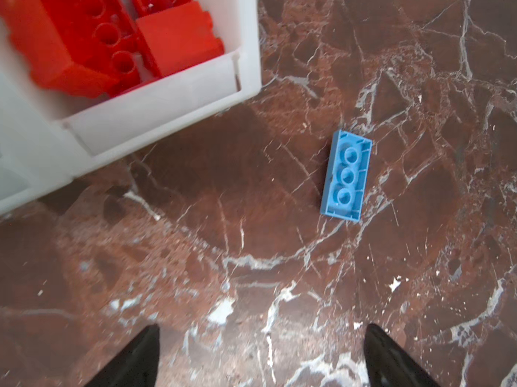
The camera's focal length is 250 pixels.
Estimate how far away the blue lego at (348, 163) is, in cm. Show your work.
True size ≈ 6.6 cm
Edges: (339, 217), (354, 134)
Apparent size = √((354 - 339)² + (217 - 134)²) = 84 px
Distance from the camera = focal length · true size / apparent size = 250 · 6.6 / 84 = 19.6 cm
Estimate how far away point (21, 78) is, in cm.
10.1
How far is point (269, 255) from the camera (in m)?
0.193
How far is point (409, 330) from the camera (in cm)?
23.0
